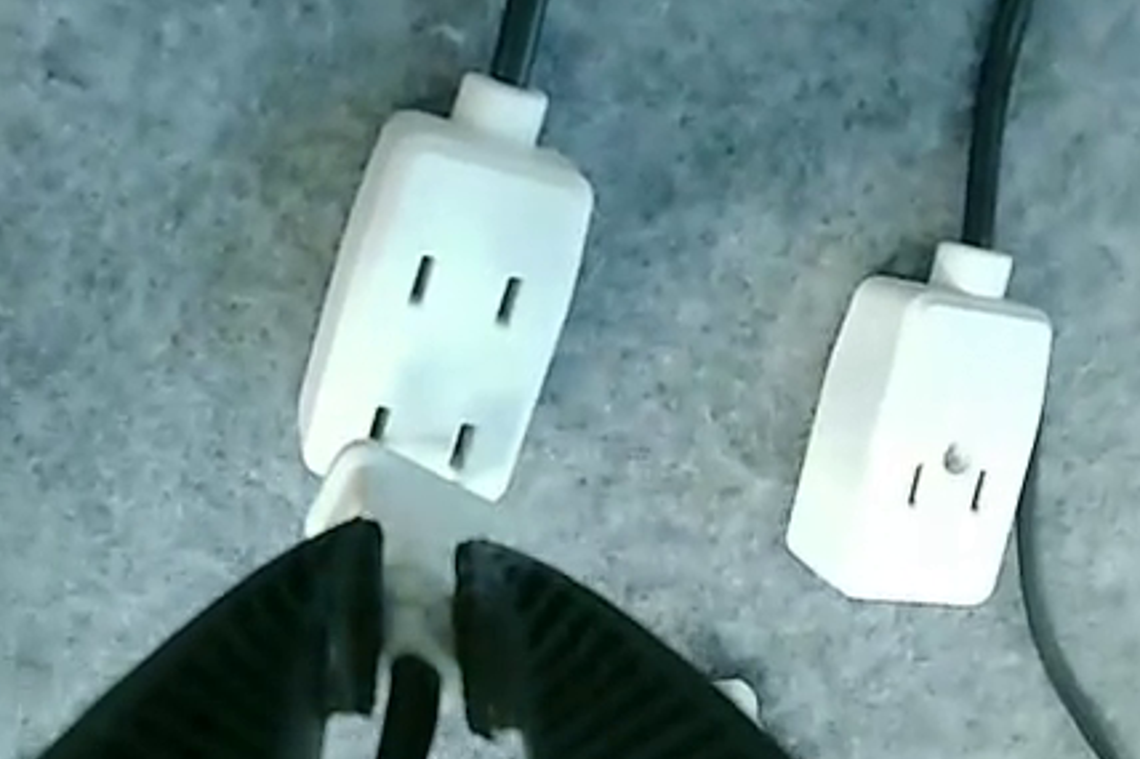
**Question:** please estimate depth for the plug located at (x=925, y=424)
Report lengths in cm.
**Answer:** 18.5 cm

**Question:** How much does the plug located at (x=925, y=424) measure along its longest side (cm)?
**Answer:** 5.7 cm

**Question:** the plug located at (x=925, y=424), width
Report lengths in cm.
**Answer:** 3.3 cm

